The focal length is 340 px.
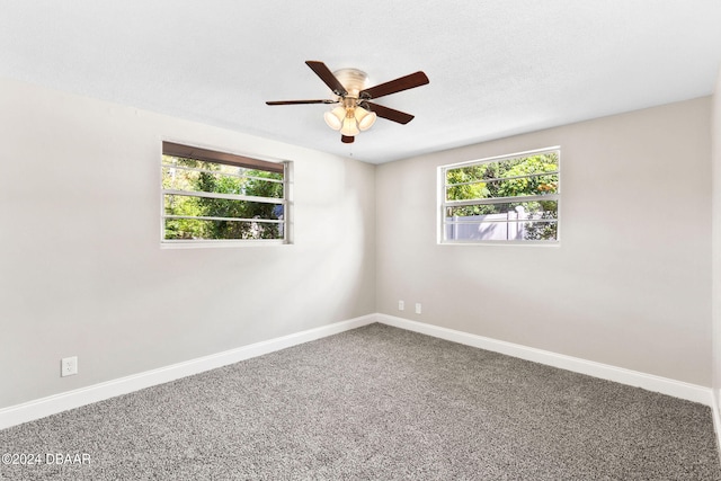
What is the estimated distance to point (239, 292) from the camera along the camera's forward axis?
11.2 feet

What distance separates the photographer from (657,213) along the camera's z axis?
8.76ft

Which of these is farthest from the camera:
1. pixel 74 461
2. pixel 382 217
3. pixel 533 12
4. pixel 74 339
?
pixel 382 217

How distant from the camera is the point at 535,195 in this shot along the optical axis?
3.42 metres

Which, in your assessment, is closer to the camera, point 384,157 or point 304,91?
point 304,91

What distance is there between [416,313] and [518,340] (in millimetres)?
1286

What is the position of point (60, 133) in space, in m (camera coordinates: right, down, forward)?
(-2.10, -0.75, 2.42)

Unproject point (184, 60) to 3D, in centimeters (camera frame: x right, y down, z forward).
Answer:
(-102, -105, 200)

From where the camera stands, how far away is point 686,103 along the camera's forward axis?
8.37 feet

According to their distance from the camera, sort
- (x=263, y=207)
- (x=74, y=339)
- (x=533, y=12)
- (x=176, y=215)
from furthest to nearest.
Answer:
(x=263, y=207) → (x=176, y=215) → (x=74, y=339) → (x=533, y=12)

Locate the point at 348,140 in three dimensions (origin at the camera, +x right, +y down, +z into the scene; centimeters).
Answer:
(-8, -70, 240)

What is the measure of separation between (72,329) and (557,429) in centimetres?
335

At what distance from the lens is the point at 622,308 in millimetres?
2840

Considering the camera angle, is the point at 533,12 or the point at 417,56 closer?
the point at 533,12

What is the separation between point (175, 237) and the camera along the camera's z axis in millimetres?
3086

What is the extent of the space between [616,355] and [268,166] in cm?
371

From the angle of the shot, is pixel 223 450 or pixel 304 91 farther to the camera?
pixel 304 91

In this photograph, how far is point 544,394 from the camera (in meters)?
2.64

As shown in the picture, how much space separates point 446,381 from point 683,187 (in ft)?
7.64

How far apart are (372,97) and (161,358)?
2.67m

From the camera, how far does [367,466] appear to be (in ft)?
6.04

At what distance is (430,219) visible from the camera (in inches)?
167

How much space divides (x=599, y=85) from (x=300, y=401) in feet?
9.96
